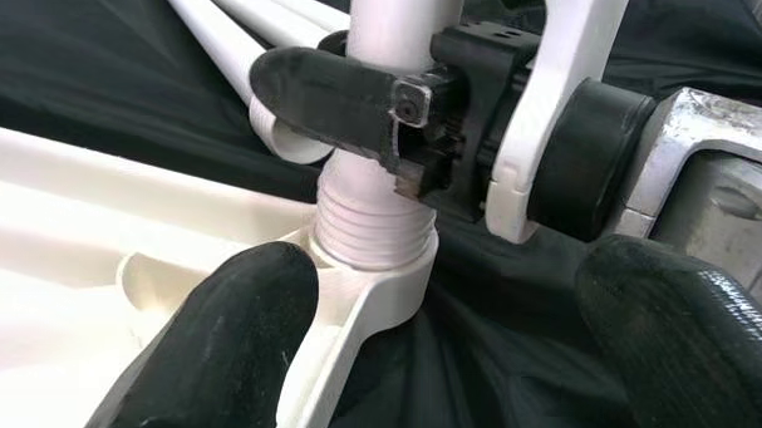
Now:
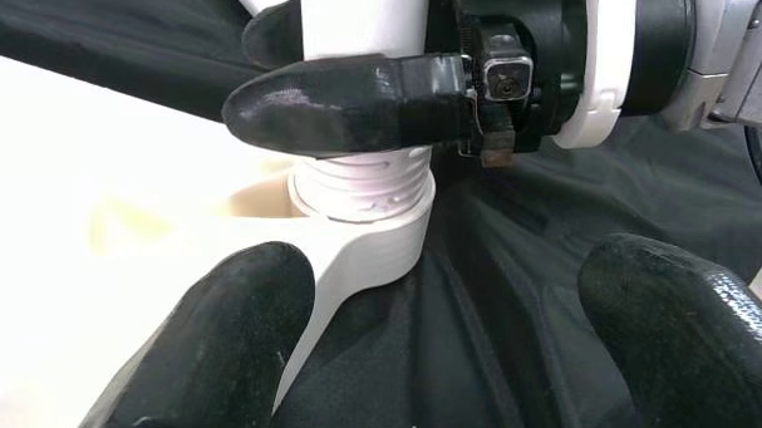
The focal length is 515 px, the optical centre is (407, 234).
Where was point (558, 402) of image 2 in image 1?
out of view
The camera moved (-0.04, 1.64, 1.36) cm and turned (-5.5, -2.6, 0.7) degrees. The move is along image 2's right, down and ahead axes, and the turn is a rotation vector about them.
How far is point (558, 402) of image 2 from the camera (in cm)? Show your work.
Match in image 1: out of view, so can't triangulate
Depth ~ 16.5 cm
